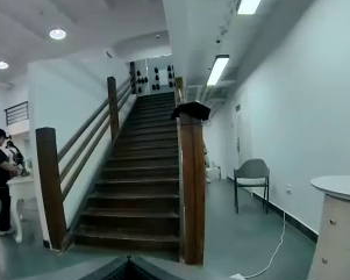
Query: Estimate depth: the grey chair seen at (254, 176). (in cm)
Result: approx. 237.5cm
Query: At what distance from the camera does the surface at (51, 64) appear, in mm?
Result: approx. 1727mm
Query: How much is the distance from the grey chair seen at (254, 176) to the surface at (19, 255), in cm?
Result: approx. 301.3cm
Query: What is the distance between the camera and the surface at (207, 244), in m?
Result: approx. 1.598m
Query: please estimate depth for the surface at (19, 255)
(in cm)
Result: approx. 106.8cm
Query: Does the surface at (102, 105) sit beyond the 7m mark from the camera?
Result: nope
